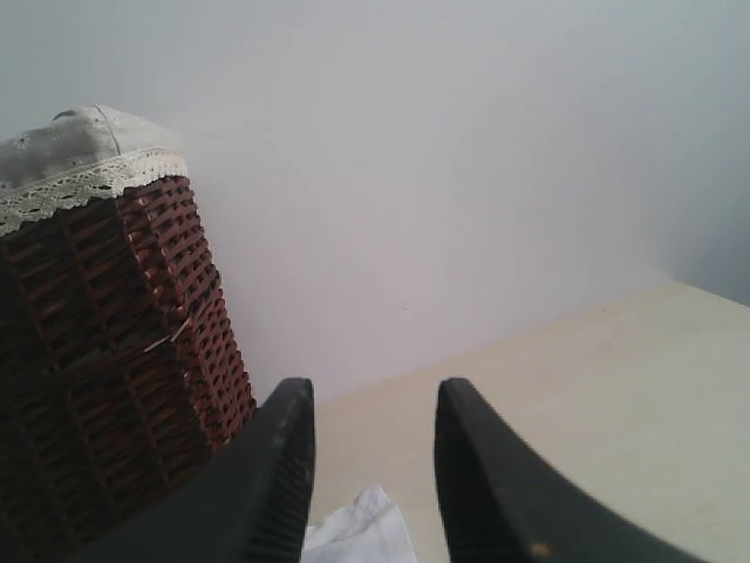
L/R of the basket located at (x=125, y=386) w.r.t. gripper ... Left.
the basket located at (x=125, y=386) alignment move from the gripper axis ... 18.0 cm left and 16.9 cm down.
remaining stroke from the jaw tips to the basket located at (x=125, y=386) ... 27.2 cm.
